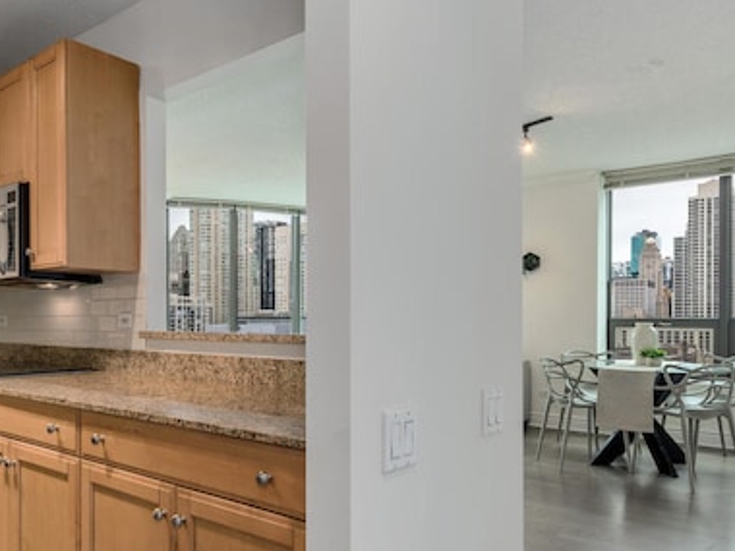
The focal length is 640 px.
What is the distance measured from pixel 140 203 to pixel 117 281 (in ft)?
1.32

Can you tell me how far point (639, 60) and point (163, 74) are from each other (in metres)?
2.60

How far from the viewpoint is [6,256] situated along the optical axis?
2.87 m

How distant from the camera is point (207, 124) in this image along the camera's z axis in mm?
4868

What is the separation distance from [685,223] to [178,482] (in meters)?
5.90

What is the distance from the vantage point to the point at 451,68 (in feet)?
5.21

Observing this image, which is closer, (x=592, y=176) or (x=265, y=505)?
(x=265, y=505)

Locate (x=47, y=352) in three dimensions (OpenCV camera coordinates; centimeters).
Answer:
(-176, 43, 338)

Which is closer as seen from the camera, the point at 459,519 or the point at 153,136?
the point at 459,519

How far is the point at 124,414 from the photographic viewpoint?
174 cm

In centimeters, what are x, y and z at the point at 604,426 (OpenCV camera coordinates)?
(171, 111, 476)

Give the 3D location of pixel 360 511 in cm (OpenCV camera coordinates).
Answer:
(-1, 45, 120)

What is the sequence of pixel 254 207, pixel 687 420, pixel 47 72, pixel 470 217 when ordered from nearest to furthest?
pixel 470 217 < pixel 47 72 < pixel 687 420 < pixel 254 207

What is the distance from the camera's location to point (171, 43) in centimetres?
284

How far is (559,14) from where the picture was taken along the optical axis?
10.7 feet

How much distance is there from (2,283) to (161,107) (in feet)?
4.22

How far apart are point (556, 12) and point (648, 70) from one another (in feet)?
3.34

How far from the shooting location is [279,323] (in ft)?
27.9

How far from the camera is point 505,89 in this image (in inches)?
73.0

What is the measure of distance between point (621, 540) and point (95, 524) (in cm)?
271

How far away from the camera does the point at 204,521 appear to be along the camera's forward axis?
5.01 feet

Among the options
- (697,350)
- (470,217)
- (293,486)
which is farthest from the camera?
(697,350)

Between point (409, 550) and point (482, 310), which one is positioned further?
point (482, 310)
